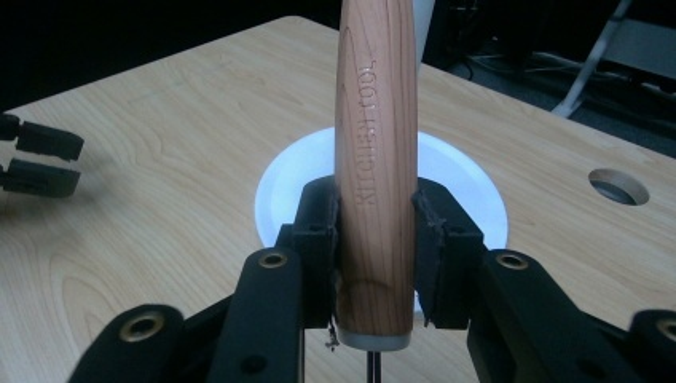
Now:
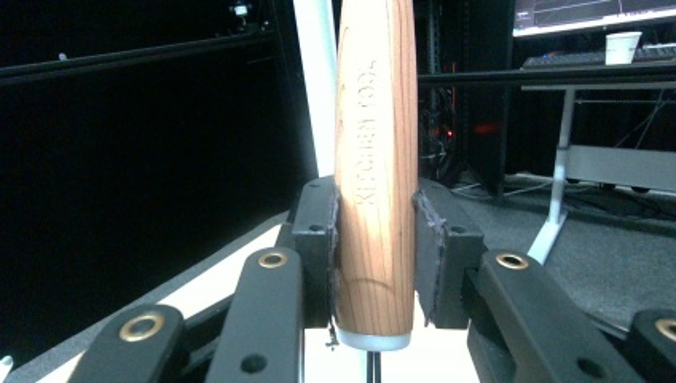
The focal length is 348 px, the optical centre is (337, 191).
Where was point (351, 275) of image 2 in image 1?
moved
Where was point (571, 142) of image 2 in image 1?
[627, 15]
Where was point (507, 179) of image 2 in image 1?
[533, 56]
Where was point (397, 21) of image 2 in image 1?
moved
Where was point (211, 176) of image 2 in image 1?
out of view
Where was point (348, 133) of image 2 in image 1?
moved
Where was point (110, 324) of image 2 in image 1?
on the gripper
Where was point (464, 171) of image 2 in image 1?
[488, 39]
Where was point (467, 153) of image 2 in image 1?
[499, 17]
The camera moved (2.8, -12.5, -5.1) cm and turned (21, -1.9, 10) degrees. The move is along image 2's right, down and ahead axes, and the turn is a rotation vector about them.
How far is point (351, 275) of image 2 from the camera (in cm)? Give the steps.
In image 1: it moved, so can't triangulate
Estimated depth ~ 9.2 cm
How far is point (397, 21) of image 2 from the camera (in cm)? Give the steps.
In image 1: it moved, so can't triangulate
Estimated depth ~ 9.2 cm
